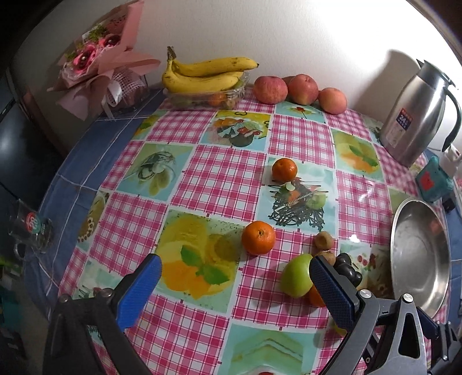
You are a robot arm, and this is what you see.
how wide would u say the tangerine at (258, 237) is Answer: 4.0 centimetres
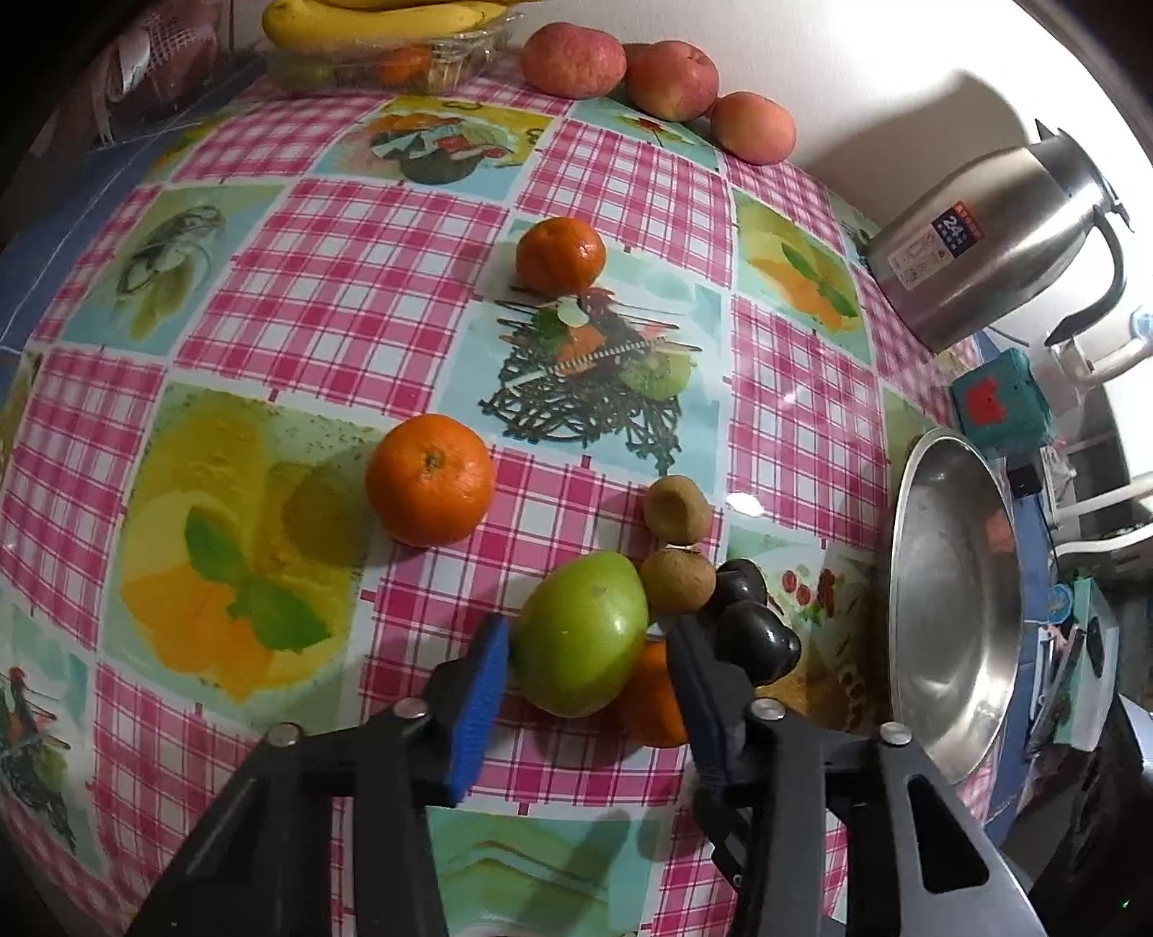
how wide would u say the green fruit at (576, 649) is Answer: 3.7 centimetres
